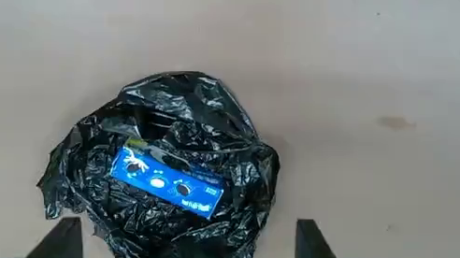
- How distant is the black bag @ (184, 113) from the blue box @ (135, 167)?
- 0.128 metres.
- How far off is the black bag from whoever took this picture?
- 0.514 metres.
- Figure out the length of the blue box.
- 0.176 metres.
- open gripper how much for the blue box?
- 0.051 metres.
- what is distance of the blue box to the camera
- 0.565 metres.
